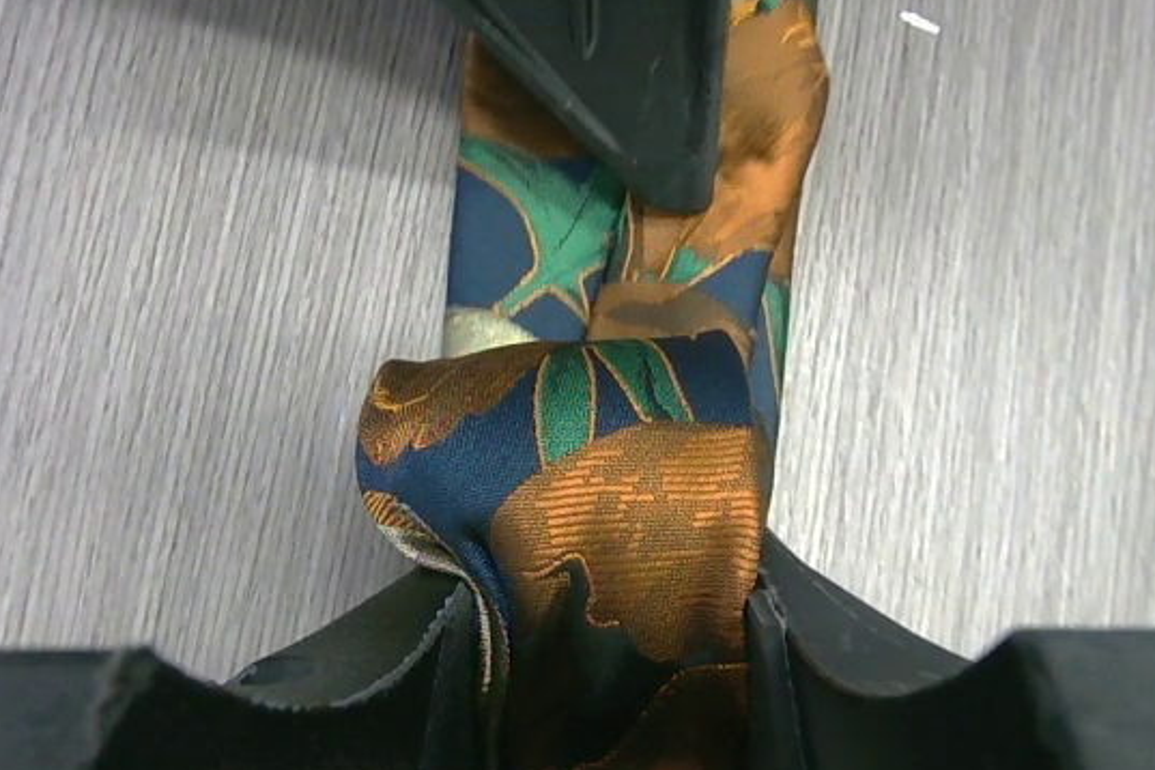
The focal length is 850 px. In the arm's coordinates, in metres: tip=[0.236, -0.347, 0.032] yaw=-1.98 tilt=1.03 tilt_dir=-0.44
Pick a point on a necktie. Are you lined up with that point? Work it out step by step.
Necktie: pixel (573, 463)
Spot straight below the gripper: (619, 512)
Offset right in the image ≈ -0.007 m
Offset up in the image ≈ 0.004 m
Image right, in the arm's axes = (cos(yaw), sin(yaw)) = (cos(-1.98), sin(-1.98)) = (-0.398, -0.917)
Image up, in the arm's axes = (-sin(yaw), cos(yaw)) = (0.917, -0.398)
Move = offset right · image right + offset up · image up = -0.007 · (-0.398, -0.917) + 0.004 · (0.917, -0.398) = (0.006, 0.005) m
Goal = tip + move = (0.236, -0.347) + (0.006, 0.005) = (0.242, -0.342) m
Distance to move = √(0.006² + 0.005²) = 0.008 m
Lined up (within 0.02 m)? 0.008 < 0.02, so yes
